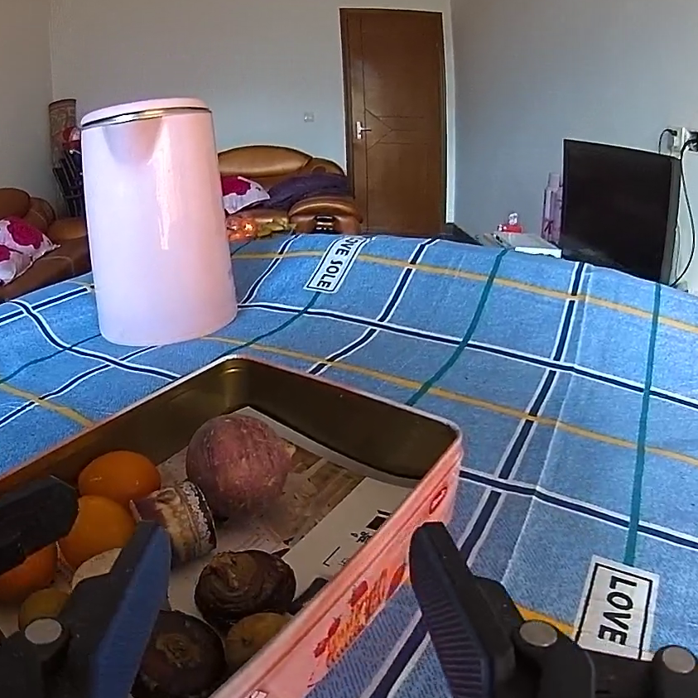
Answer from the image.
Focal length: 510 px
Question: What does the purple round fruit measure across? (Unit: mm)
Answer: Close to 44 millimeters.

Question: which of the purple round fruit and the pink kettle does the camera see from farther away
Answer: My answer is the pink kettle.

Question: Estimate how far from the lens the pink metal tin is. (Unit: mm)
Answer: Somewhere near 163 millimeters.

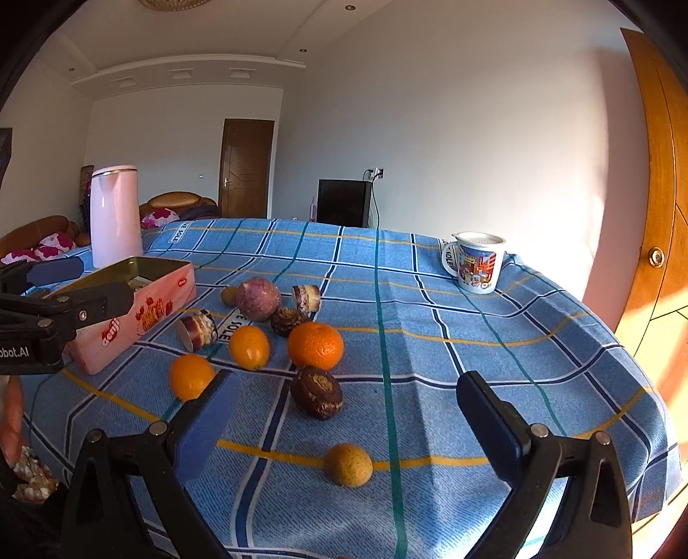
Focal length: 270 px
Question: What does the dark fruit seen at 317,391 measure across? (Unit: mm)
Answer: Close to 36 millimeters.

Question: which of the mandarin and the dark fruit seen at 317,391 does the camera see from farther away
Answer: My answer is the mandarin.

Question: Estimate how far from the lens the small yellow fruit seen at 348,465 is. (Unit: mm)
Answer: Somewhere near 116 millimeters.

